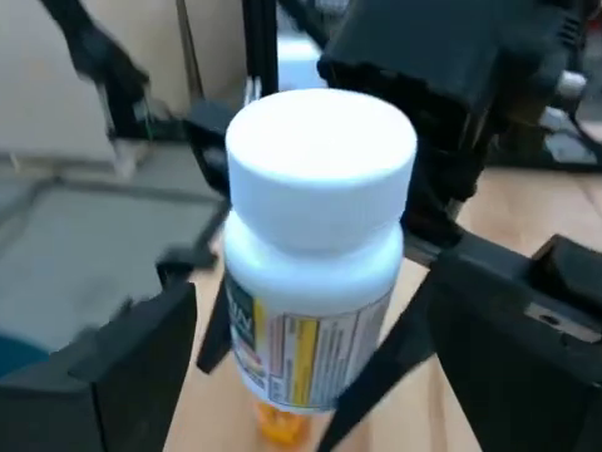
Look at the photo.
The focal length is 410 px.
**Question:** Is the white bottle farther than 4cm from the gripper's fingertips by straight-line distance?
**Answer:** no

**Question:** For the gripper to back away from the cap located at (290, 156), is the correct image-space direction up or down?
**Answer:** down

